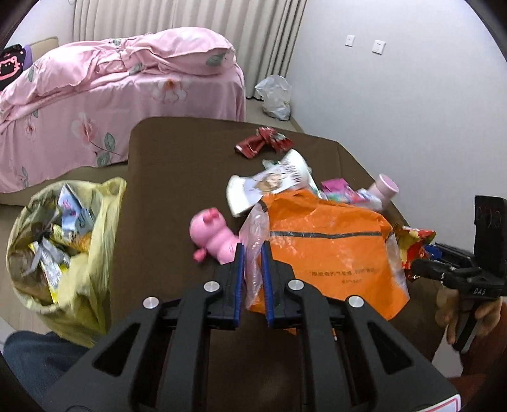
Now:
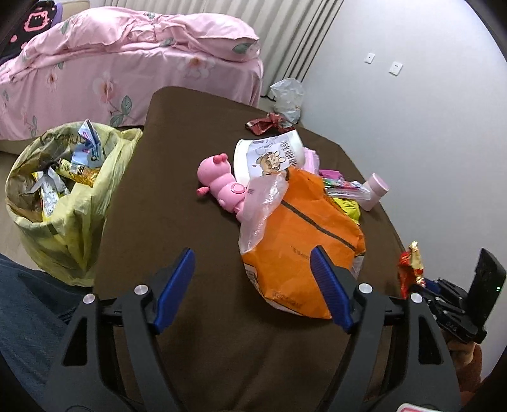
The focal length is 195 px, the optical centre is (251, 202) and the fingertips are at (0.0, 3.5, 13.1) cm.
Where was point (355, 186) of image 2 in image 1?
[364, 198]
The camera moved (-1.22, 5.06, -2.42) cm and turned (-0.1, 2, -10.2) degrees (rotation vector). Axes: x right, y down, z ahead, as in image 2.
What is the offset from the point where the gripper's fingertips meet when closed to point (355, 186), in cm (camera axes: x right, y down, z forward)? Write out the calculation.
Match in image 1: (364, 198)
Lens distortion: too large to triangulate
Depth by eye ≈ 30.2 cm
Right of the camera ≈ 18.0 cm
Down from the camera ≈ -2.7 cm
From the fingertips = (right, down, depth) − fingertips = (18.0, -2.7, 30.2) − (0.0, 3.5, 13.1) = (18.0, -6.2, 17.1) cm
Would the fingertips close on that exact spot? no
